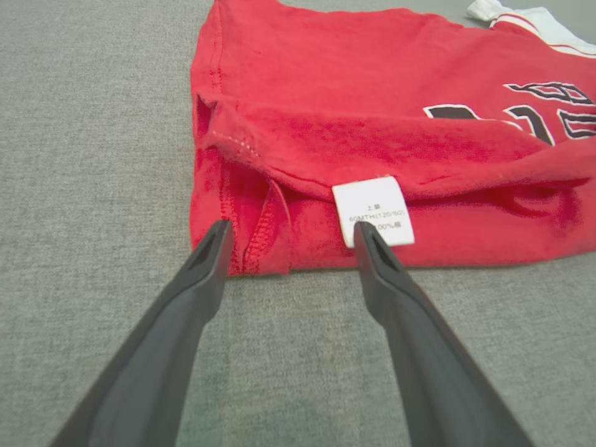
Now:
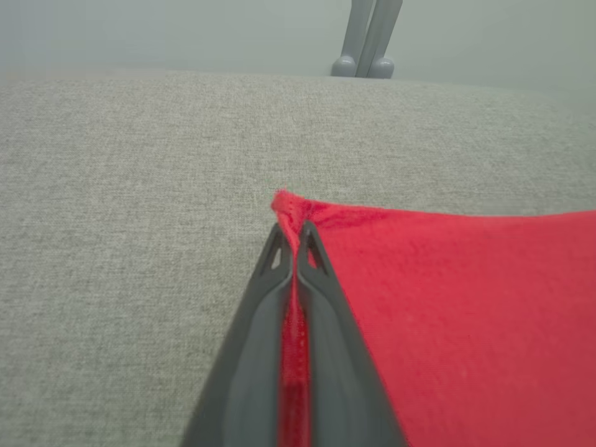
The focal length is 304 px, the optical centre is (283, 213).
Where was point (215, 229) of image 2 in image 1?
[136, 45]
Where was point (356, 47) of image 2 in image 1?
out of view
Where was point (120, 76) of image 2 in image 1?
out of view
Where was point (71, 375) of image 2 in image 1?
[36, 105]
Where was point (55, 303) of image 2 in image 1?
[25, 78]
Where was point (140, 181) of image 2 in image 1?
[85, 25]
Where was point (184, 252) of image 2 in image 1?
[114, 55]
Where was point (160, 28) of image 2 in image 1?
out of view
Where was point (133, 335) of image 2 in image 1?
[78, 89]
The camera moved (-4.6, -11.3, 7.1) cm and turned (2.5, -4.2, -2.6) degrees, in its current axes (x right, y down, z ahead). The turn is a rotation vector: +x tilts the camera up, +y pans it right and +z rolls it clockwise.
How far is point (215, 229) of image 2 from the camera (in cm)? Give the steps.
Match in image 1: (136, 45)
Lens distortion: small
Corrected for the turn = (136, 45) rotated by (-2.5, 4.2, 2.6) degrees = (172, 61)
Disparity in y = 61 − 229 = -168 px
Pixels from centre = 61 − 213 = -152 px
Depth = (focal length × move down − pixels from centre × move ahead) / disparity = (304 × (-11.3) − (-152) × 7.1) / (-168) = (-3435.2 − (-1079.2)) / (-168) = -2356 / (-168) = 14.0 cm
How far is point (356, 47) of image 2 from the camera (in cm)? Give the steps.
Match in image 1: out of view, so can't triangulate
Depth ≈ 50.0 cm
